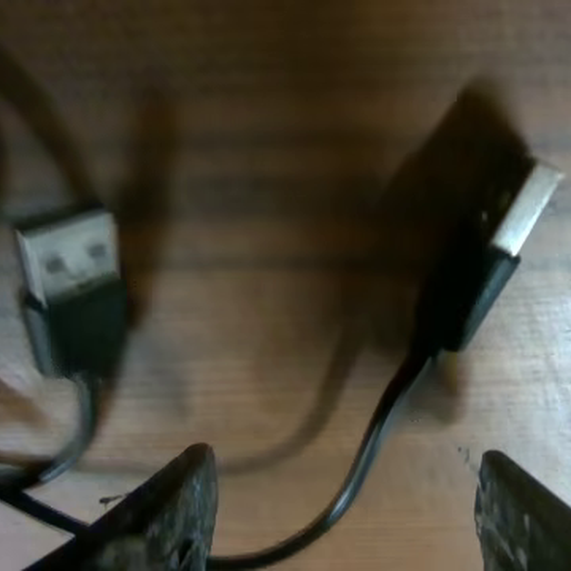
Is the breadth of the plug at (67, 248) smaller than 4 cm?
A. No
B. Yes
B. Yes
